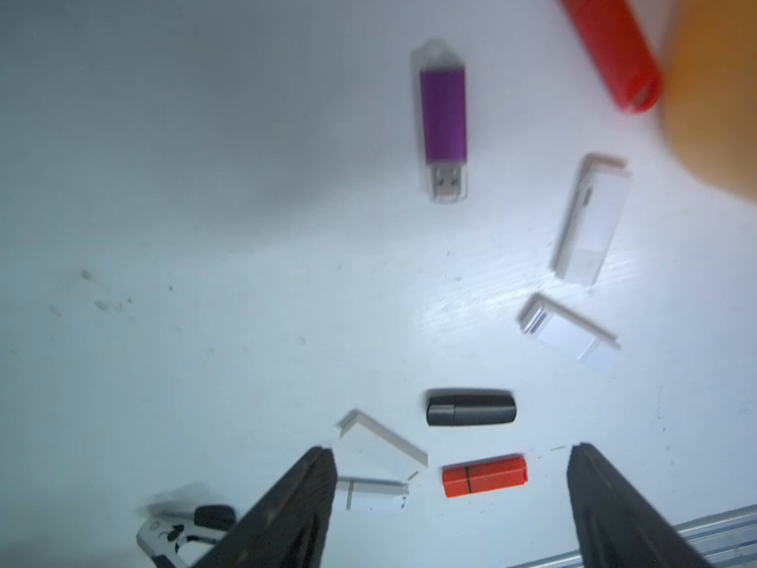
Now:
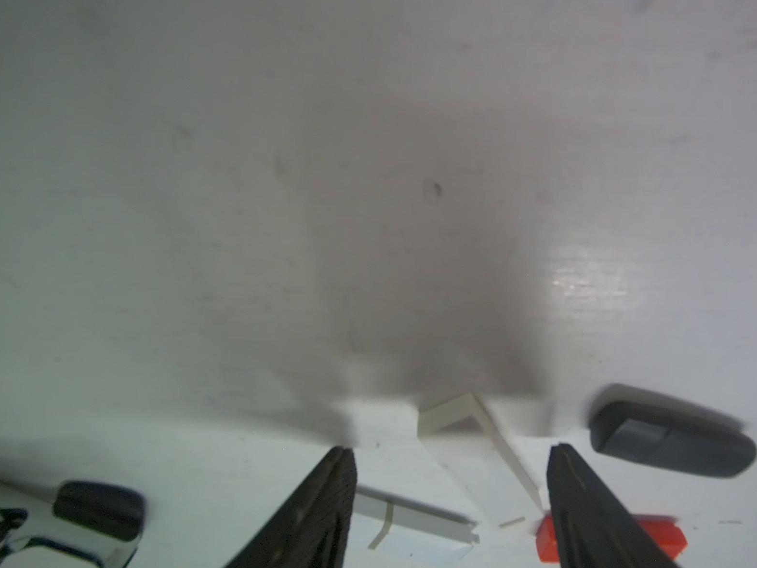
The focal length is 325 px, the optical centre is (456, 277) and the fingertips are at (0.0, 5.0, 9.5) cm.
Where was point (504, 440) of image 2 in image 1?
[389, 431]
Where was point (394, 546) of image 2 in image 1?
[359, 505]
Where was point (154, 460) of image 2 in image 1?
[232, 486]
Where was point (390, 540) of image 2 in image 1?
[355, 501]
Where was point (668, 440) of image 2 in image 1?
[457, 411]
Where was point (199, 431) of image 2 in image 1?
[247, 464]
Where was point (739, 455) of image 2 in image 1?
[507, 408]
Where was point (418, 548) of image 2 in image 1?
[373, 504]
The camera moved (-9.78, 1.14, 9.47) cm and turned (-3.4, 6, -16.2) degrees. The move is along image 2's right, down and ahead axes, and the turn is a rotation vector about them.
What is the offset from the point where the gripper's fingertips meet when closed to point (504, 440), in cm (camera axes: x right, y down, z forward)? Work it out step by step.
In image 1: (389, 431)
Lens distortion: small
Without the rotation = (389, 431) rotated by (3.4, -6, 16.2) degrees = (317, 383)
Shift in x = 317 - 504 = -187 px
Pixels from centre = 317 - 456 = -139 px
Depth = (focal length * move right - pixels from centre * move ahead) / shift = (325 * (-9.78) - (-139) * 9.47) / (-187) = (-3178.5 - (-1316.33)) / (-187) = -1862.17 / (-187) = 10.0 cm
Right of the camera: about 1.5 cm
Down from the camera: about 4.7 cm
From the fingertips = (right, down, depth) - fingertips = (1.5, 4.7, 10.0) - (0.0, 5.0, 9.5) = (1.5, -0.3, 0.5) cm
If I closed now, would that point be between the fingertips? maybe
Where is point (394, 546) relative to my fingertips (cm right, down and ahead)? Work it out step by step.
In image 1: (359, 505)
Lens distortion: small
Without the rotation = (359, 505) rotated by (3.4, -6, 16.2) degrees = (267, 447)
Shift in x = 267 - 394 = -127 px
Pixels from centre = 267 - 456 = -189 px
Depth = (focal length * move right - pixels from centre * move ahead) / shift = (325 * (-9.78) - (-189) * 9.47) / (-127) = (-3178.5 - (-1789.83)) / (-127) = -1388.67 / (-127) = 10.9 cm
Right of the camera: about -2.1 cm
Down from the camera: about 8.5 cm
From the fingertips = (right, down, depth) - fingertips = (-2.1, 8.5, 10.9) - (0.0, 5.0, 9.5) = (-2.1, 3.5, 1.4) cm
If I closed now, would that point be between the fingertips? no
